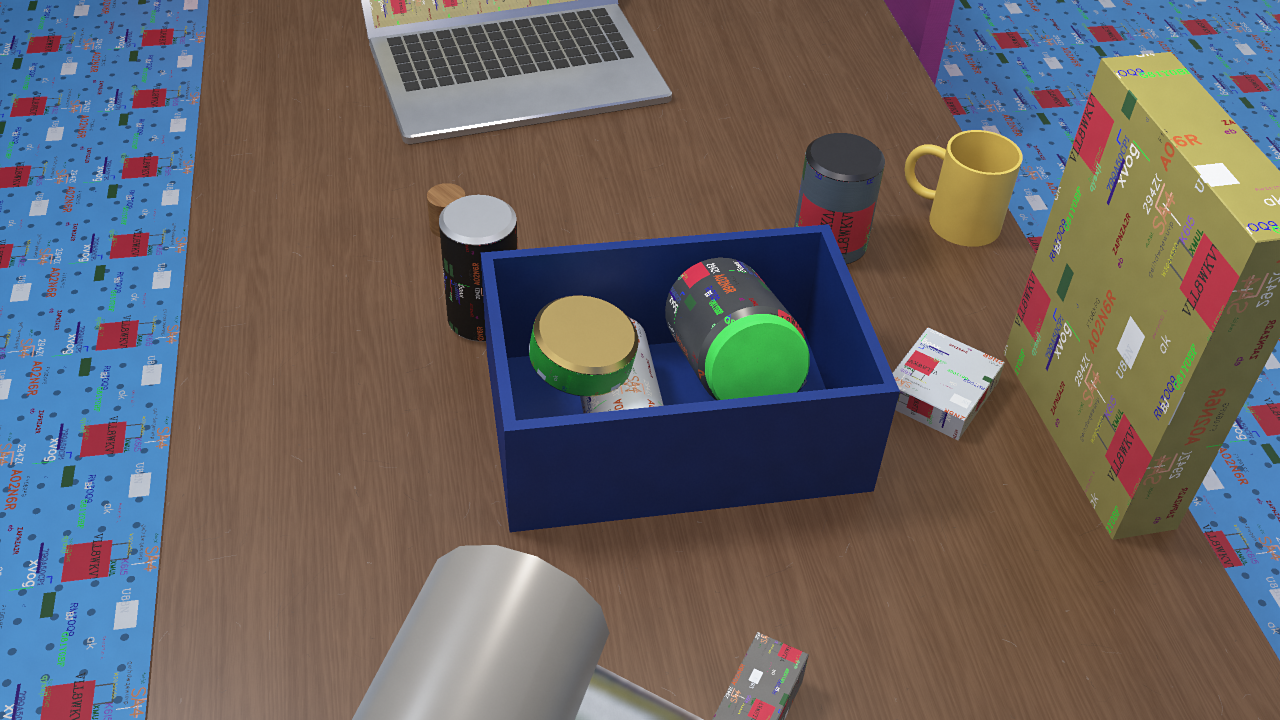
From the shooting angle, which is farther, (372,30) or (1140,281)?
(372,30)

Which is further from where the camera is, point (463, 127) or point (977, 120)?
point (977, 120)

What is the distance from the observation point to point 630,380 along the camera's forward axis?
3.491 feet

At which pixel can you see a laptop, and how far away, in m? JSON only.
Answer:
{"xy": [506, 63], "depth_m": 1.484}

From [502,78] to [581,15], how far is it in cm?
16.1

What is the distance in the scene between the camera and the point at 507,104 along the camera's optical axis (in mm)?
1429

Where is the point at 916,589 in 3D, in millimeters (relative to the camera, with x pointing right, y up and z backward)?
(213, -177, -1013)

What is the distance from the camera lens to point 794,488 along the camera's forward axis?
1059 mm

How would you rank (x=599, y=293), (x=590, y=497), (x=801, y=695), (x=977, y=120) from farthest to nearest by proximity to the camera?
1. (x=977, y=120)
2. (x=599, y=293)
3. (x=590, y=497)
4. (x=801, y=695)

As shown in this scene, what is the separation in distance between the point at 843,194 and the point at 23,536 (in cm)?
145.1

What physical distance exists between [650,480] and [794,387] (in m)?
0.135

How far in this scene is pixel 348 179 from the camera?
1.345 metres

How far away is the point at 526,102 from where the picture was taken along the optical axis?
143.3 centimetres

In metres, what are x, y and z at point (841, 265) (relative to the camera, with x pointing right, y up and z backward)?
(0.168, 0.079, -1.096)

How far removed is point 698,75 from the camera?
1.505 m

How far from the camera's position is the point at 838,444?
1.029 meters

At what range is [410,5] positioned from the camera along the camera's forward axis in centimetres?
151.8

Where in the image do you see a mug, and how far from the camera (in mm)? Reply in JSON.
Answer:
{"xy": [968, 191], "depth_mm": 1264}

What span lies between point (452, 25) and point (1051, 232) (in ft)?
2.535
